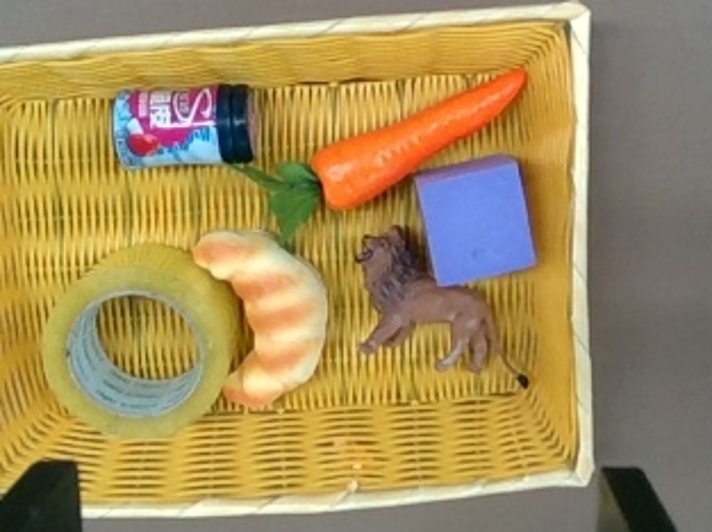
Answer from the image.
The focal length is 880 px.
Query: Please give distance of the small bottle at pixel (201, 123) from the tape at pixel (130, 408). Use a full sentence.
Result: The distance separating the small bottle at pixel (201, 123) and the tape at pixel (130, 408) is roughly 18.5 cm.
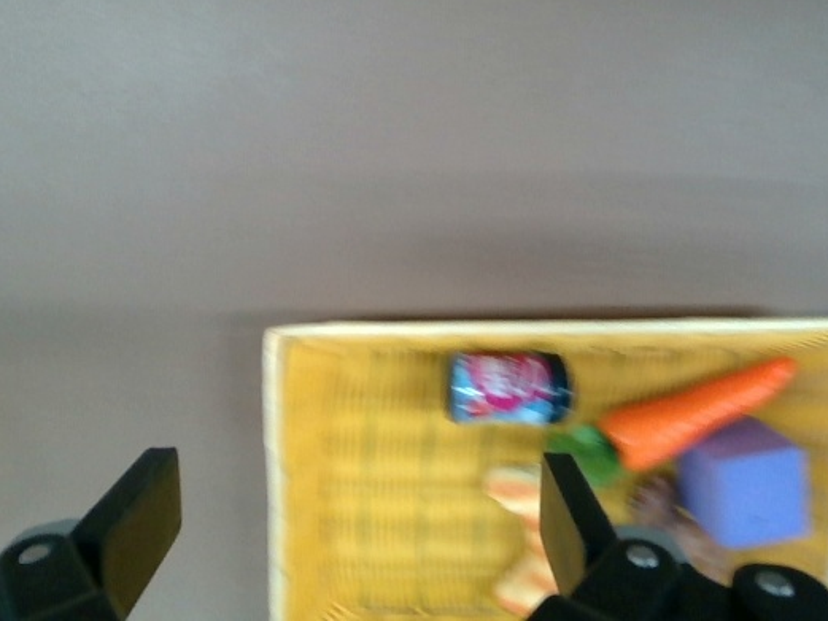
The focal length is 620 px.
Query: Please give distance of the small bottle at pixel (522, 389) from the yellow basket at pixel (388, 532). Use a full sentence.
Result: The distance separating the small bottle at pixel (522, 389) and the yellow basket at pixel (388, 532) is roughly 16.5 cm.
